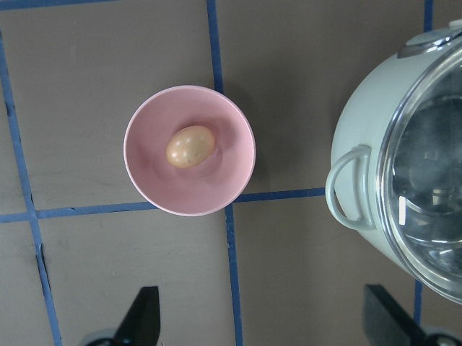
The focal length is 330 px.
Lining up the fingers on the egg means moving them 6 cm to the left and 7 cm up.
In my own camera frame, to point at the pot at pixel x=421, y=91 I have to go up.
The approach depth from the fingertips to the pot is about 11 cm.
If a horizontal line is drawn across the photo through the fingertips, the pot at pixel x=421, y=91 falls above it.
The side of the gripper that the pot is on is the right.
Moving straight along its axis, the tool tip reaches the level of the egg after 21 cm.
